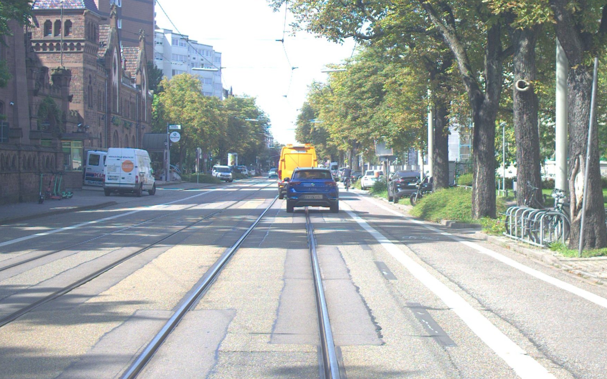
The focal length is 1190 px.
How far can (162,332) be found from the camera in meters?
10.9

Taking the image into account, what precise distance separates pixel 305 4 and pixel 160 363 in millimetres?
29097

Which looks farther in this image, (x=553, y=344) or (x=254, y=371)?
(x=553, y=344)

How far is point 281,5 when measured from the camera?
141 ft

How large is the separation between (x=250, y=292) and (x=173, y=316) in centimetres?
246

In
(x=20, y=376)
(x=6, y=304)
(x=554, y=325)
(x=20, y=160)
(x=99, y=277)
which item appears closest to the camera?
(x=20, y=376)

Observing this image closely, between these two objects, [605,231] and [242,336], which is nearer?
[242,336]

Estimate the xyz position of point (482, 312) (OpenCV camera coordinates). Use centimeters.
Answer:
(187, 128, 1252)

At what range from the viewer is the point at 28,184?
149 ft

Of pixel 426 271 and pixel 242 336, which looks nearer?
pixel 242 336

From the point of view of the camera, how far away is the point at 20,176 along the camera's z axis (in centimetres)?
4416

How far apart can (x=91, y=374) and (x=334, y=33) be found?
31505 millimetres

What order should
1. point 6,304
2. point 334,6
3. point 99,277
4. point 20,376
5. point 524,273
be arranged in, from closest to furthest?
1. point 20,376
2. point 6,304
3. point 99,277
4. point 524,273
5. point 334,6

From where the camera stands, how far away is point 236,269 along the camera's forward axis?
1737 cm

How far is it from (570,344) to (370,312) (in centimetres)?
263

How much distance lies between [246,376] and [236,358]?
32.6 inches

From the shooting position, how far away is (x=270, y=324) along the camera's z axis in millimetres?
11270

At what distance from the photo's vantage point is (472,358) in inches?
377

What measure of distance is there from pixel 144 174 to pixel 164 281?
48609mm

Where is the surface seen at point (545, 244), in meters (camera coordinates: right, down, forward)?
(4.67, 1.05, 23.06)

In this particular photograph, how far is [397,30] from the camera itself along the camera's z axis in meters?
36.8

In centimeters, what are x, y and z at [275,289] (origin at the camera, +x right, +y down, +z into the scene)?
(-35, 122, 1469)

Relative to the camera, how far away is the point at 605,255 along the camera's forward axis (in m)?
20.7
